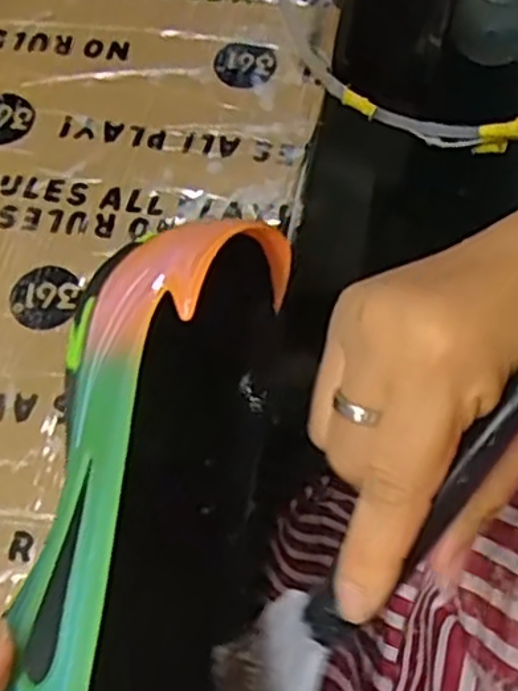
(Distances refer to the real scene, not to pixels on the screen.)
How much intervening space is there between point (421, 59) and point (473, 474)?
1.676 ft

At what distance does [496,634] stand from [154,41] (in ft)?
1.137

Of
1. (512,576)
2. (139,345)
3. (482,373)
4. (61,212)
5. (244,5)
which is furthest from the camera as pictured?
(244,5)

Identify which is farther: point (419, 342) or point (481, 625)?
point (481, 625)

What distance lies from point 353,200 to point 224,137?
1.926 ft

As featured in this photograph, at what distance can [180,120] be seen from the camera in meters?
0.438

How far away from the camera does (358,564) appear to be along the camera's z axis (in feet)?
0.737

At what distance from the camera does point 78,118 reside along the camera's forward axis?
0.443 meters

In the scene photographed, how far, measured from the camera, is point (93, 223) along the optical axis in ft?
1.378

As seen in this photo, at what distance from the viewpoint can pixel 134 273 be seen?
0.299m

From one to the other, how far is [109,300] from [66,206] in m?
0.149

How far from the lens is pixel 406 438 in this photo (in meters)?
0.216

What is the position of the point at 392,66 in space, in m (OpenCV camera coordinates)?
(0.112, -0.233, 0.672)

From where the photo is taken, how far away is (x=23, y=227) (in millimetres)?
419

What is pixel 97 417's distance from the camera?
27.0 cm

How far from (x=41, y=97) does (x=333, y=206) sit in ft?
1.967

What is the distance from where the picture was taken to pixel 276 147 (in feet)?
1.401

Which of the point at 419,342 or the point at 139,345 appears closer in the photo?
the point at 419,342

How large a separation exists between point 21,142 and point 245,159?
0.119 metres

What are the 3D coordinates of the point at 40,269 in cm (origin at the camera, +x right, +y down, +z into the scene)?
(-10.6, -3.7, 40.9)

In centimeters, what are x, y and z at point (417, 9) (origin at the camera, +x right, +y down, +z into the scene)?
(11.8, -25.0, 59.6)

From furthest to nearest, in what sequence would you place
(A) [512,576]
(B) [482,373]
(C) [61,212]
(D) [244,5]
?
(D) [244,5] > (C) [61,212] > (A) [512,576] > (B) [482,373]

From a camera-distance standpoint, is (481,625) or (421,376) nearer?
(421,376)
